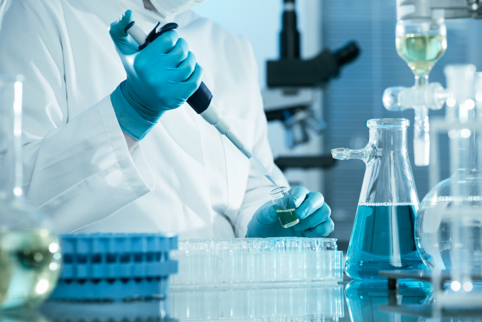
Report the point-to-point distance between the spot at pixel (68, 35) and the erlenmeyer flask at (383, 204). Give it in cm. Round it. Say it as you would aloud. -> Sixty-six centimetres
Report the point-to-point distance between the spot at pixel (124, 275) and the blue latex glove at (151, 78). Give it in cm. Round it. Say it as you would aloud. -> Thirty-eight centimetres
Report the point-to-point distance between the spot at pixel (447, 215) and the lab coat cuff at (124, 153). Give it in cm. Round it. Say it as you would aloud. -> Forty-nine centimetres
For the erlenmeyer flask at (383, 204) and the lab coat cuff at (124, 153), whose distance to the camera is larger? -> The lab coat cuff
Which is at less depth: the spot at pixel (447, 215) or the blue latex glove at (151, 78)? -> The spot at pixel (447, 215)
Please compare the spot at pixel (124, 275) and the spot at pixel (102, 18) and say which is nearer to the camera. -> The spot at pixel (124, 275)
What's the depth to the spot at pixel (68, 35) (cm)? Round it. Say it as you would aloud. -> One hundred thirty-two centimetres
